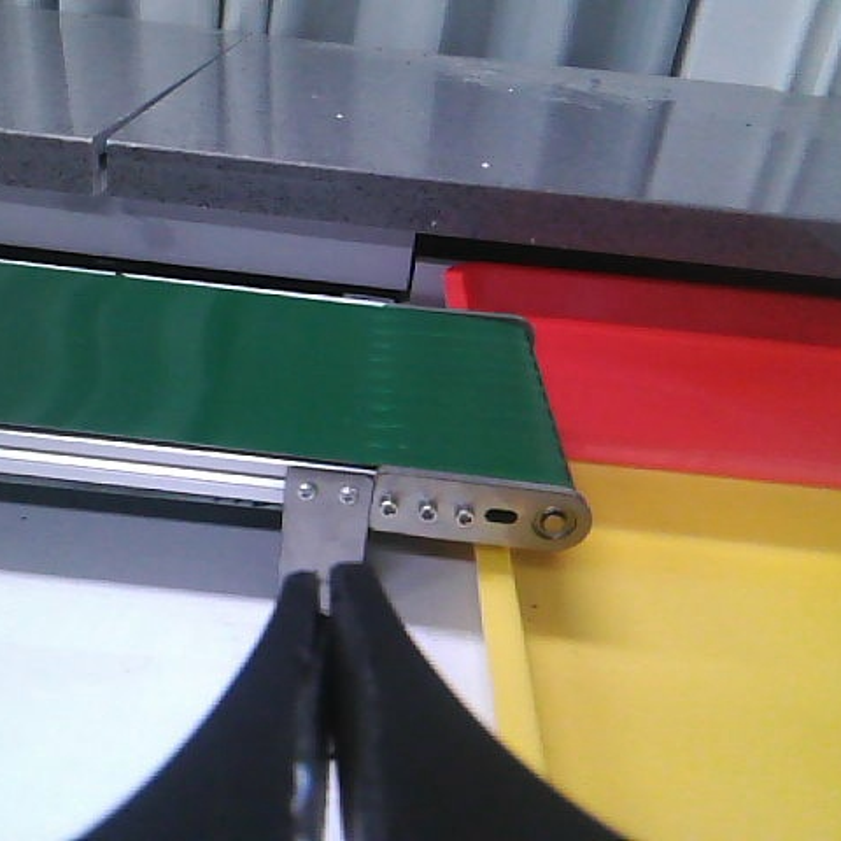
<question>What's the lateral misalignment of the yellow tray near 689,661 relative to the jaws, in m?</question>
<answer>0.140 m right</answer>
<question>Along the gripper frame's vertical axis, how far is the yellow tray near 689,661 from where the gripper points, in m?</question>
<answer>0.144 m down</answer>
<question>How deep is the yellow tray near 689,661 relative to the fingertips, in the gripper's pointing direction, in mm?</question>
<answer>approximately 186 mm</answer>
